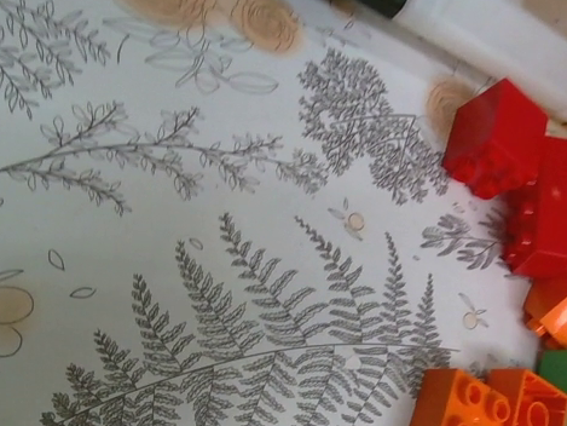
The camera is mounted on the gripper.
the small red plastic brick at (498, 130) width across (centimetres): 4.3
